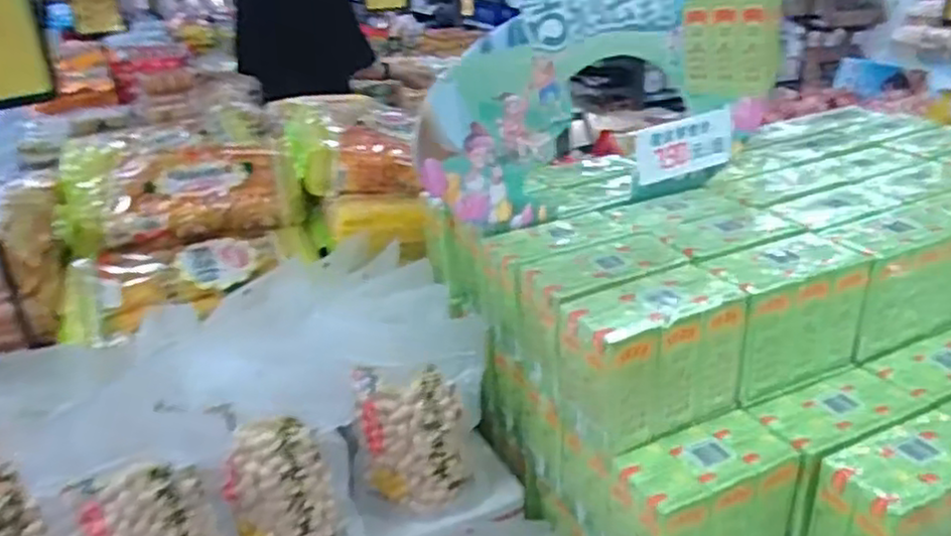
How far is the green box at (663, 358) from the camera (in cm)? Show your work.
Opposite edges: (557, 360), (740, 358)
Real span: about 16.8 cm
Span in the image = sqrt((740 - 557)^2 + (360 - 358)^2) = 183 px
Focal length: about 740 px
Distance from the camera = focal length * real span / span in the image = 740 * 16.8 / 183 = 67.9 cm
